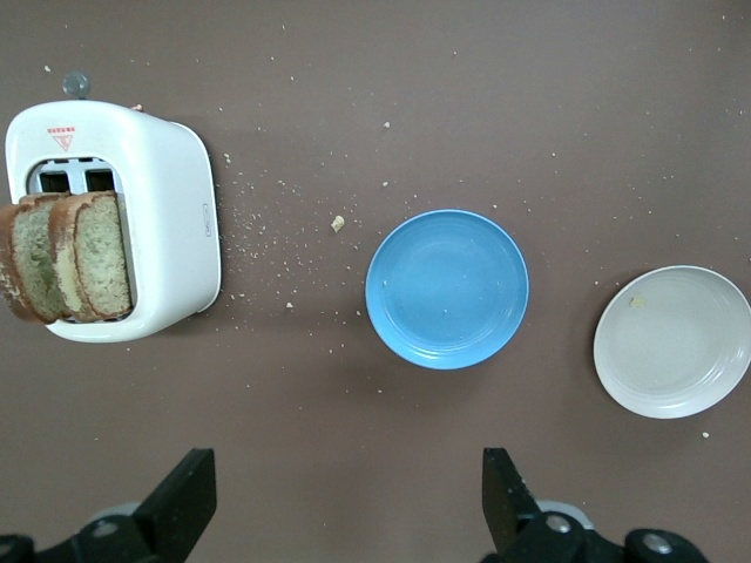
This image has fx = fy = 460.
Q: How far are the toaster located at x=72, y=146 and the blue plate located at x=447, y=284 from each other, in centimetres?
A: around 41.3 centimetres
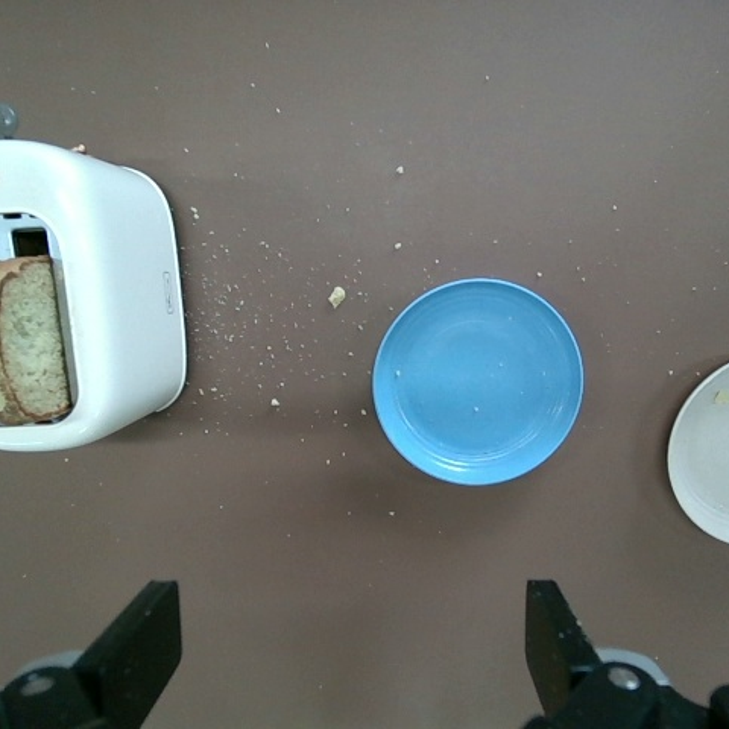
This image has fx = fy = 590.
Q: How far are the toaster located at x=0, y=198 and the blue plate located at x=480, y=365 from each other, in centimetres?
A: around 40.7 centimetres
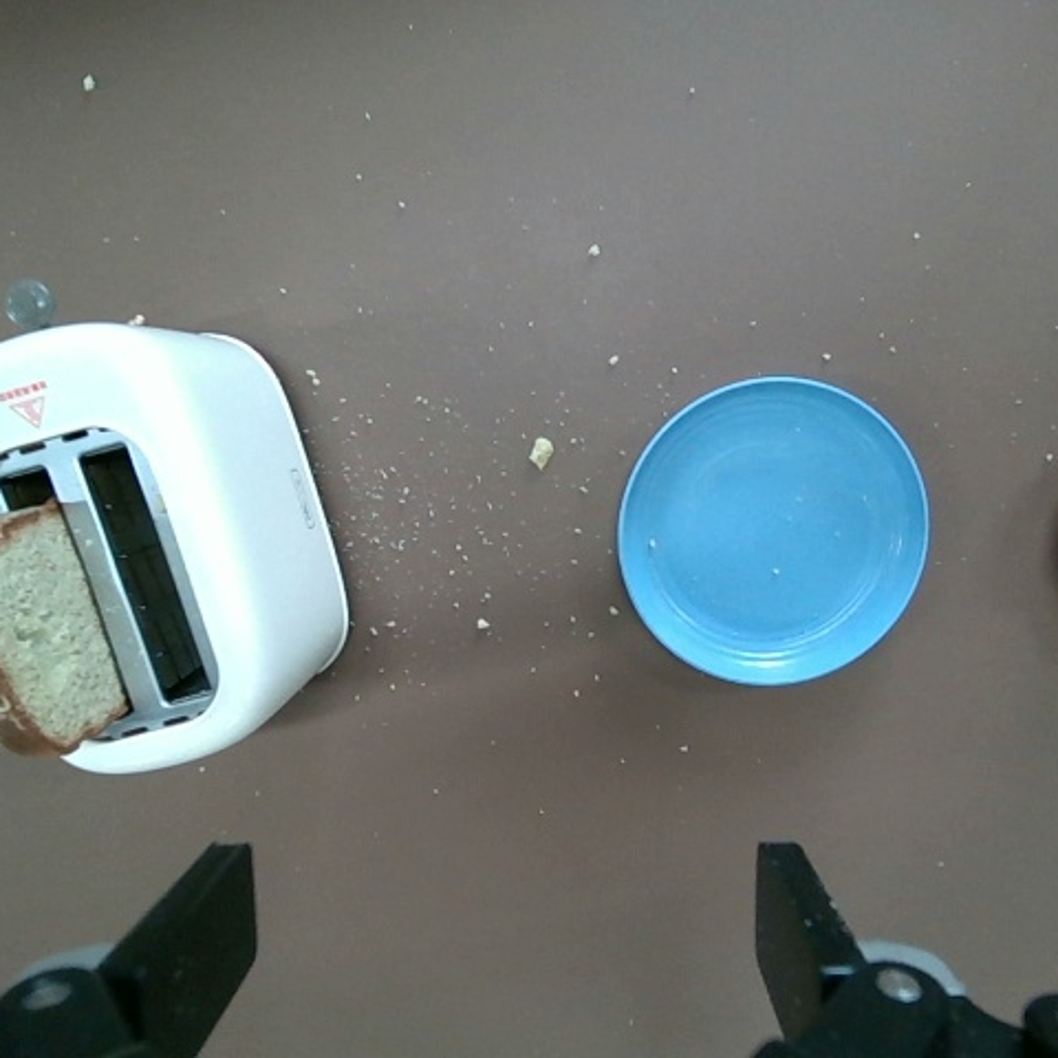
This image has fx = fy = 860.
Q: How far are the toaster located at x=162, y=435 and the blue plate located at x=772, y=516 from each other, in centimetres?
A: around 36.3 centimetres
